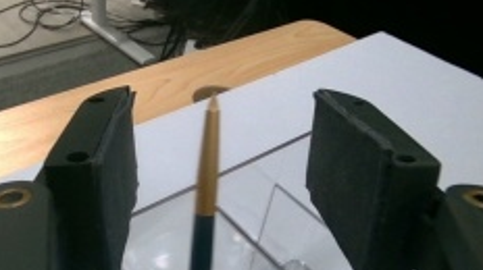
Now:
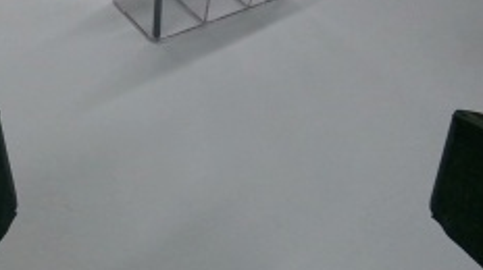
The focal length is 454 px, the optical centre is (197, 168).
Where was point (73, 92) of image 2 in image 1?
out of view
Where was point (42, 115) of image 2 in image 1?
out of view
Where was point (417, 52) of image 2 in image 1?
out of view
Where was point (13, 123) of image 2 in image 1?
out of view
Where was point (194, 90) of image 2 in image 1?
out of view
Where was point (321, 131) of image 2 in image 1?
out of view
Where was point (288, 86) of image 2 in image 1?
out of view
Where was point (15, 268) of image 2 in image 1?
out of view
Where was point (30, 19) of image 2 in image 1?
out of view
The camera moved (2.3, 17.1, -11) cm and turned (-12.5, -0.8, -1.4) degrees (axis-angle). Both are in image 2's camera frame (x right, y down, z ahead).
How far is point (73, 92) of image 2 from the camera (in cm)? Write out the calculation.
Same point in image 1: out of view, so can't triangulate
Depth ≈ 26.9 cm
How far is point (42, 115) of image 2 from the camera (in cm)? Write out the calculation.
Same point in image 1: out of view, so can't triangulate
Depth ≈ 25.5 cm
